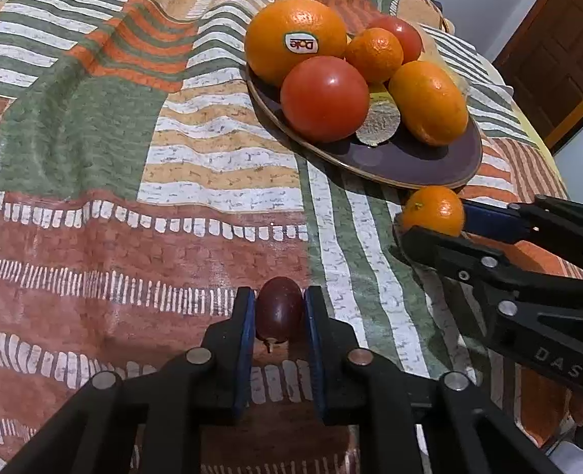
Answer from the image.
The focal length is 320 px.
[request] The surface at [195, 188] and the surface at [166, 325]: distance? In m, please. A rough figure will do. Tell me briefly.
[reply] Approximately 0.07 m.
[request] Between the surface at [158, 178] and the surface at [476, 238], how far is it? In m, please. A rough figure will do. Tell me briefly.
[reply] They're about 0.18 m apart.
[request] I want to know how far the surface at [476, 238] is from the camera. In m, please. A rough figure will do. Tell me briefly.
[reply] 0.16 m from the camera.
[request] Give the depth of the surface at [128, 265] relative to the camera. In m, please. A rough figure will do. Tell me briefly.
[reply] Estimated at 0.12 m.
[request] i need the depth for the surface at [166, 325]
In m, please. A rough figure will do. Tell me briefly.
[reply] 0.11 m, roughly.
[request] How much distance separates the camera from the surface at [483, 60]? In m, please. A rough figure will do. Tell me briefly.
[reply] Depth: 0.40 m.
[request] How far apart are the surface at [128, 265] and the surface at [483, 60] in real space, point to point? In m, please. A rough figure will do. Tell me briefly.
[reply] Approximately 0.57 m.
